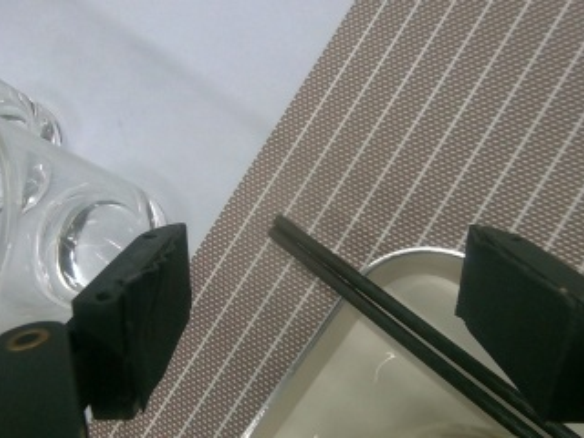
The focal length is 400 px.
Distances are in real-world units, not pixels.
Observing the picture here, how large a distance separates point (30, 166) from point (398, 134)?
0.17 metres

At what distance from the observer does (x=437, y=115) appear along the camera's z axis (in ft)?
0.52

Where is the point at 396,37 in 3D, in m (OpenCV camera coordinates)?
(0.044, -0.076, 0.166)

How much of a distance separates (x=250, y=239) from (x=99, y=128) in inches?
3.87

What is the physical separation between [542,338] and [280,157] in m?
0.12

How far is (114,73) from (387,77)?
0.438 feet

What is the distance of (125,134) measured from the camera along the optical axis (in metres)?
0.19

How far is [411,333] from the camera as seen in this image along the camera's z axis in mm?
145

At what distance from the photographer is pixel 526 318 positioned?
0.242ft

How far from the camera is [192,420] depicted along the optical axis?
16.2 centimetres

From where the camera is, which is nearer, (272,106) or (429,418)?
(429,418)

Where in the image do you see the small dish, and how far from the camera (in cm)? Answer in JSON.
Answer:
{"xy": [331, 391], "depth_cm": 14.9}

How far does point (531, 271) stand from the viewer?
0.07 meters

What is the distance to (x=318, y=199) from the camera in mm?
163

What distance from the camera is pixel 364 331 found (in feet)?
0.49

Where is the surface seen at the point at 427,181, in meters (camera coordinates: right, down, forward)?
(0.053, -0.015, 0.155)

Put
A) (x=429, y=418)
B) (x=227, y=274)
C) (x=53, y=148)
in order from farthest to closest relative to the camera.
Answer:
(x=53, y=148)
(x=227, y=274)
(x=429, y=418)

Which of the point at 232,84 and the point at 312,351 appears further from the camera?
the point at 232,84
